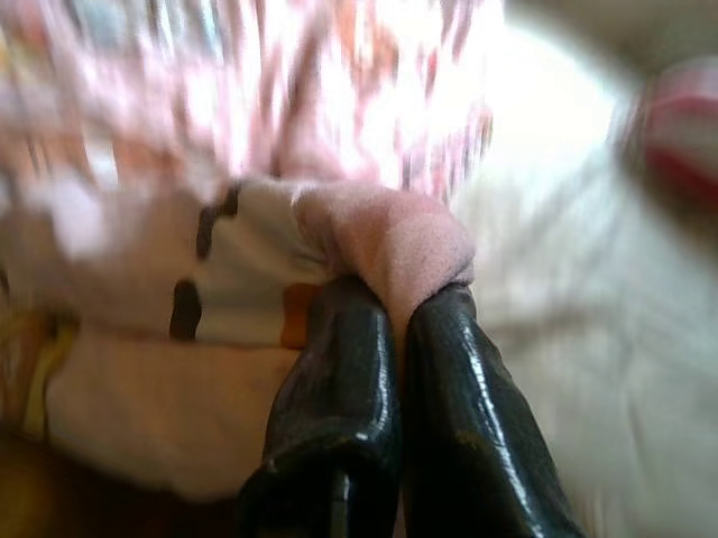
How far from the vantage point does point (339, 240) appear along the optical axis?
0.300ft

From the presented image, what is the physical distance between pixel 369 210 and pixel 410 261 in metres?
0.02

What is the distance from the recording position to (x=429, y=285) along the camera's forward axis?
0.238 ft

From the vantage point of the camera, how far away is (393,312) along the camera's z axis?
6.9 cm

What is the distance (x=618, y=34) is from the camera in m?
0.90

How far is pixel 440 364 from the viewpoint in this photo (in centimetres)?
6.3

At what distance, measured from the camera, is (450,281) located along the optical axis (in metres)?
0.08

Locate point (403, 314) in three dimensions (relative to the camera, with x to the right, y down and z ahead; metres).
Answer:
(0.007, 0.007, 0.070)

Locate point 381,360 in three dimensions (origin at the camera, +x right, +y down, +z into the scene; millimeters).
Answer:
(4, 13, 62)

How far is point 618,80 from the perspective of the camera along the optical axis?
852mm

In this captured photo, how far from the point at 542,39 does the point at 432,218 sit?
939mm

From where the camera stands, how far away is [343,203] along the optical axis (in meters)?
0.10

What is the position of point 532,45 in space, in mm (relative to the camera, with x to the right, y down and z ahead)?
(330, -417, 827)

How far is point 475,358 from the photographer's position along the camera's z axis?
0.06 m

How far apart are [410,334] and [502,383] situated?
15 mm
